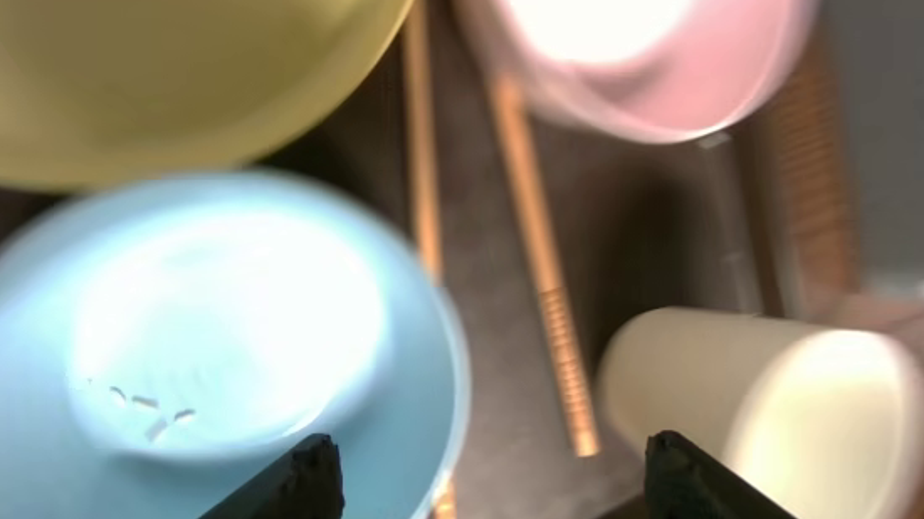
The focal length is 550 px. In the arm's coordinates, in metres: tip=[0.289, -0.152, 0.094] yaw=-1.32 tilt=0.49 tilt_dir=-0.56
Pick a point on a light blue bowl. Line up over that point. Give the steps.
Light blue bowl: at (56, 508)
Where the gripper would land: (385, 335)
Offset right in the picture ~ -0.088 m
Offset up in the picture ~ -0.034 m
Picture right, in the arm's axes = (cos(yaw), sin(yaw)) = (cos(-1.32), sin(-1.32)) = (0.248, -0.969)
Picture up, in the arm's axes = (-sin(yaw), cos(yaw)) = (0.969, 0.248)
Move = offset right * picture right + offset up * picture up = -0.088 * (0.248, -0.969) + (-0.034) * (0.969, 0.248) = (-0.055, 0.077) m
Goal = tip + move = (0.289, -0.152) + (-0.055, 0.077) = (0.234, -0.075) m
Distance to move = sqrt((-0.055)**2 + 0.077**2) = 0.095 m
Lined up already (within 0.02 m)? 0.095 >= 0.02, so no
